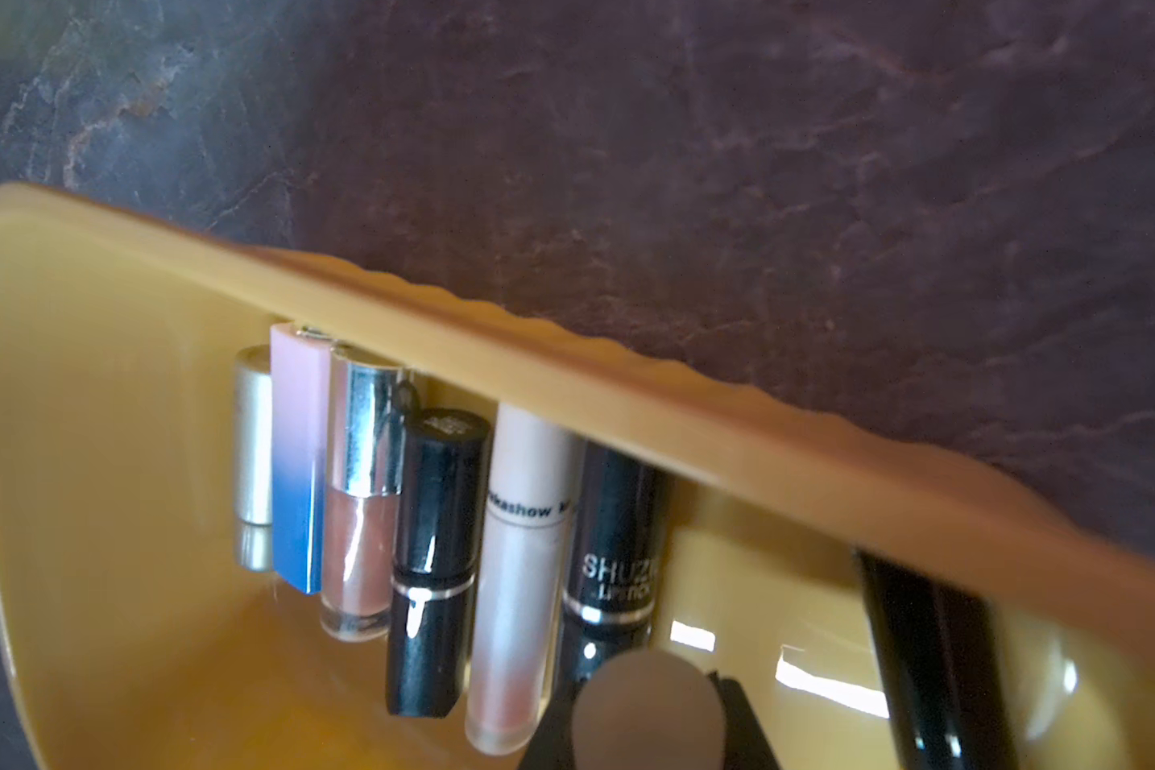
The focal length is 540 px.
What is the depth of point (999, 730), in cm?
8.7
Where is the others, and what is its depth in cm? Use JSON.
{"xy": [435, 562], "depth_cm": 13.2}
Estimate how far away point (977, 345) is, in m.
0.095
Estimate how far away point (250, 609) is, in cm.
18.4
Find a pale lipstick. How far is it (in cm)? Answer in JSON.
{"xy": [644, 769], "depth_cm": 6.8}
